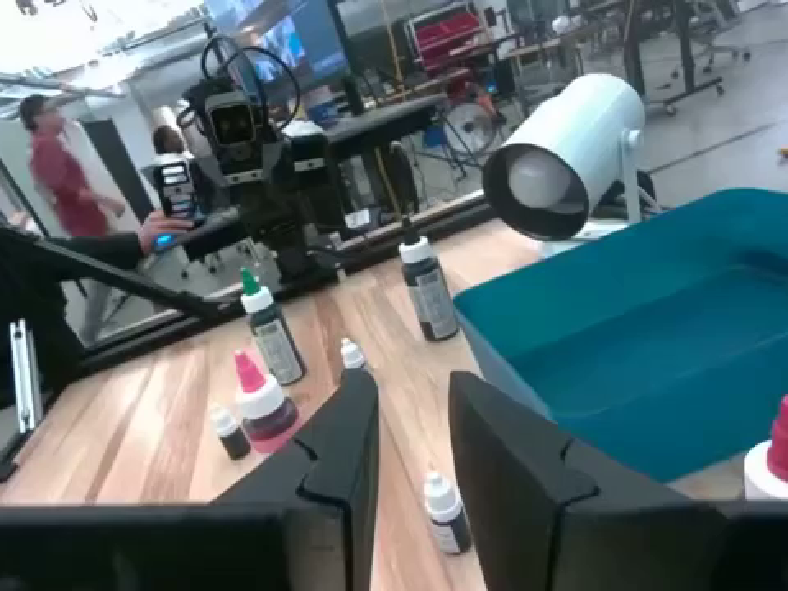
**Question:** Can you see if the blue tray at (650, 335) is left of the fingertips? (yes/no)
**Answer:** No.

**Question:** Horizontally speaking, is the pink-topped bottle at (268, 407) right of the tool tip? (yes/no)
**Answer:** No.

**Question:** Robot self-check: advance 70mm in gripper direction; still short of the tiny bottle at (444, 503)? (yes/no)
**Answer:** Yes.

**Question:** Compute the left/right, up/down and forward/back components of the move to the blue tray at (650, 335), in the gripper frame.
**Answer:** Right 205mm; down 109mm; forward 267mm.

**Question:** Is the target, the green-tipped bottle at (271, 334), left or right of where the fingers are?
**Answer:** Left.

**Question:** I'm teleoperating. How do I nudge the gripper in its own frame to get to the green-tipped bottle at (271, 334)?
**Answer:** Left 97mm; down 151mm; forward 362mm.

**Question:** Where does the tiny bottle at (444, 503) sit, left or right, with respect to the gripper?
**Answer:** Right.

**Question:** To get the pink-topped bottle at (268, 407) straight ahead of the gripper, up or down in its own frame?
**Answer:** Down.

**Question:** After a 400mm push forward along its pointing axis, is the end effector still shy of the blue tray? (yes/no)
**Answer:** No.

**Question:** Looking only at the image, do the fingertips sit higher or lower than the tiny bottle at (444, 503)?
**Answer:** Higher.

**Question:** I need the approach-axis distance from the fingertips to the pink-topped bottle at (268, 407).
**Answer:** ~176mm.

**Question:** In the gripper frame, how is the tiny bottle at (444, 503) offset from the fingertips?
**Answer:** Right 31mm; down 138mm; forward 123mm.

